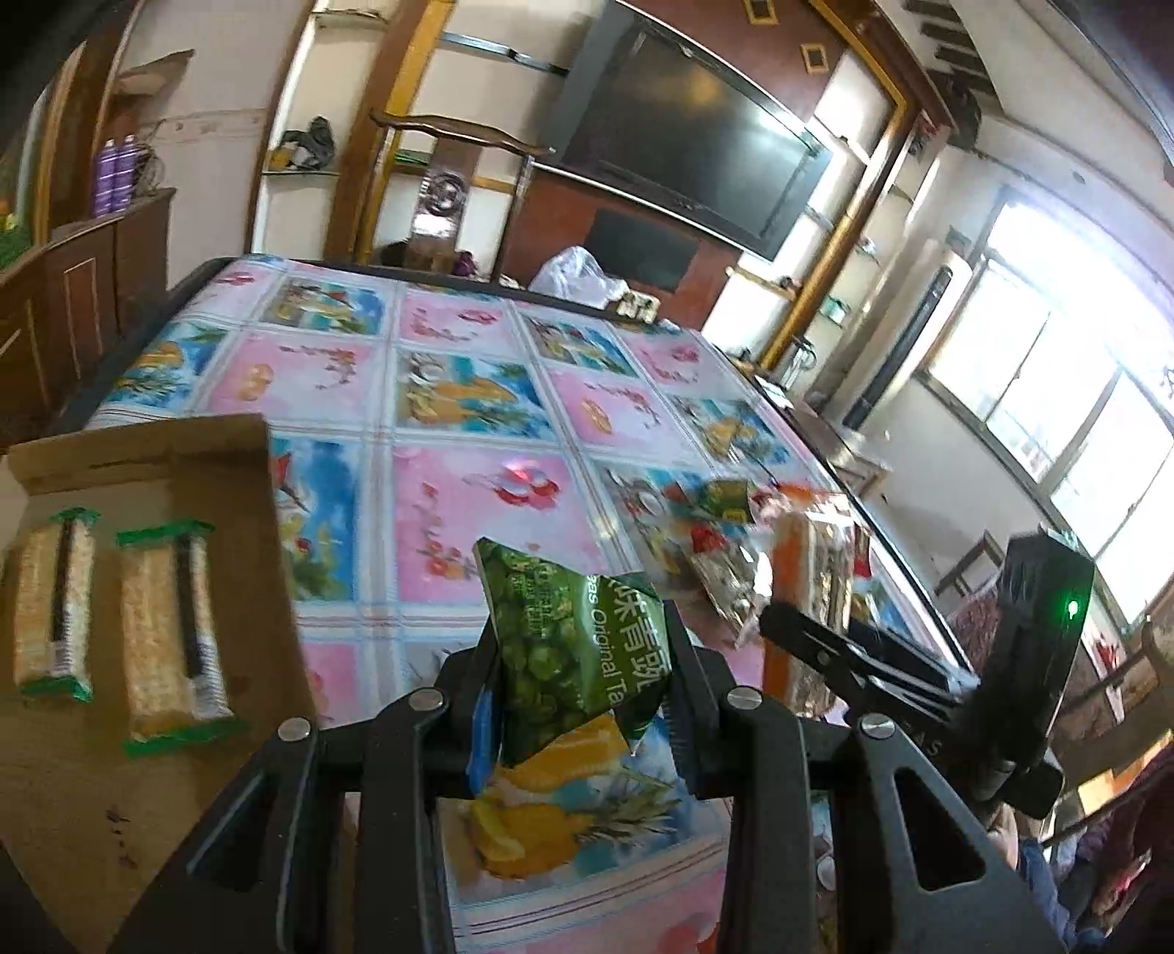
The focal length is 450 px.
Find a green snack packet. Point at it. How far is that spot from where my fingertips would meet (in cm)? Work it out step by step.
Where the fingertips would meet: at (584, 611), depth ≈ 13.1 cm
Green snack packet: at (585, 643), depth ≈ 9.1 cm
Ahead = object depth - fingertip depth = 9.1 - 13.1 = -4.0 cm
Right of the fingertips ≈ 0.0 cm
Down from the fingertips ≈ -0.3 cm
Total distance = √(ahead² + right² + down²) = √((-4.0)² + 0.0² + (-0.3)²) = 4.0 cm
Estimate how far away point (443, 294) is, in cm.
51.2
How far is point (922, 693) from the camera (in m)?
0.130
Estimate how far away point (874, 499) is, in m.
2.638
